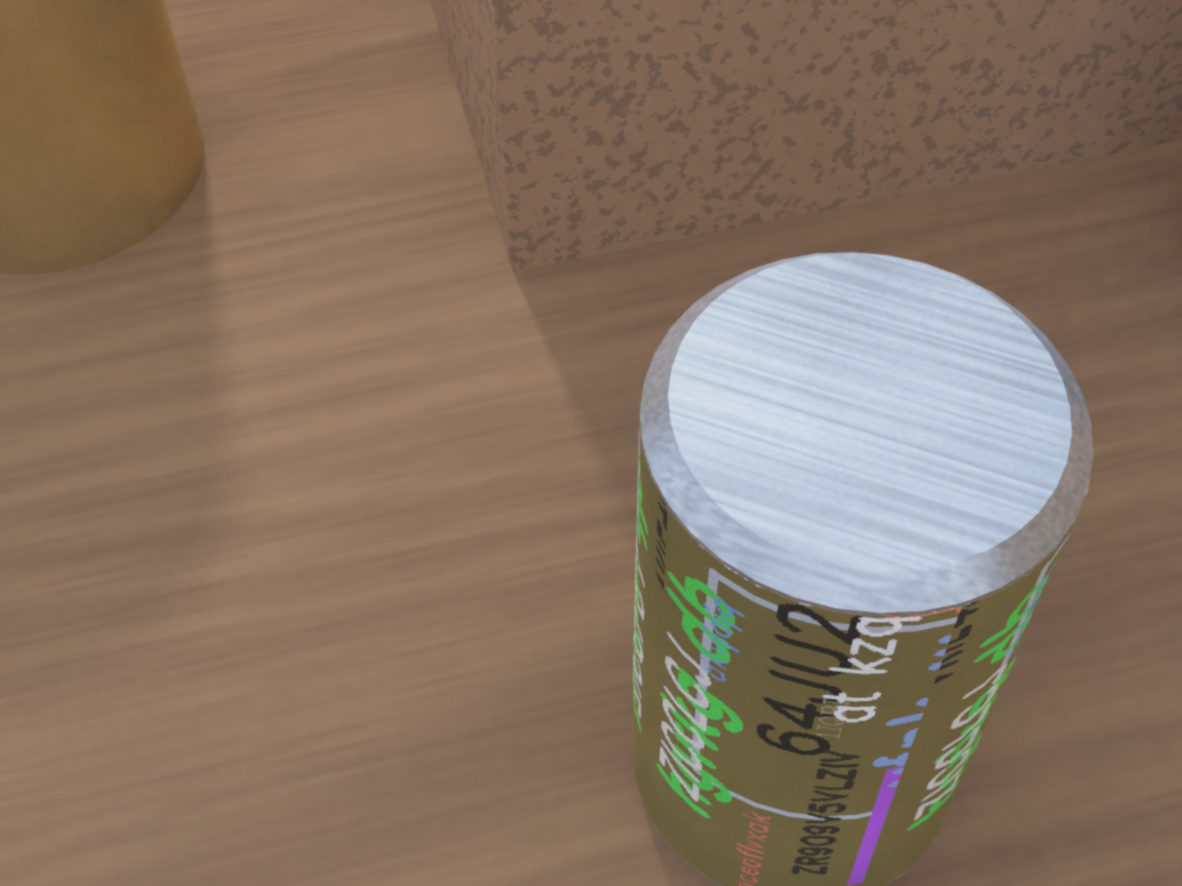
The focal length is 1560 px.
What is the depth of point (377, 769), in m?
0.325
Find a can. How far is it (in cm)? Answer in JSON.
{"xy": [838, 558], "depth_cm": 21.1}
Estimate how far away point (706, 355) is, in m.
0.232
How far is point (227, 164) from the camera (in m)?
0.431
